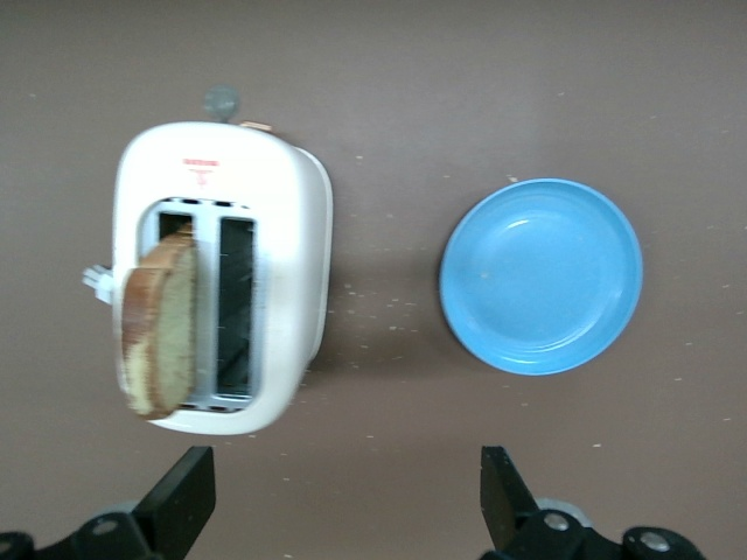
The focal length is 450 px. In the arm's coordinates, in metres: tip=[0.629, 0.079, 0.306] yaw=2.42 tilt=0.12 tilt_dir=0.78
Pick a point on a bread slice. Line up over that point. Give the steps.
Bread slice: at (159, 288)
Where the gripper would land: (369, 283)
Offset right in the picture ≈ -0.110 m
Offset up in the picture ≈ 0.043 m
Picture right, in the arm's axes = (cos(yaw), sin(yaw)) = (cos(2.42), sin(2.42)) = (-0.751, 0.661)
Picture up, in the arm's axes = (-sin(yaw), cos(yaw)) = (-0.661, -0.751)
Move = offset right · picture right + offset up · picture up = -0.110 · (-0.751, 0.661) + 0.043 · (-0.661, -0.751) = (0.054, -0.105) m
New position = tip + move = (0.629, 0.079) + (0.054, -0.105) = (0.683, -0.026) m
Length of the move = √(0.054² + (-0.105)²) = 0.118 m
Already lined up (within 0.02 m)? 0.118 ≥ 0.02, so no
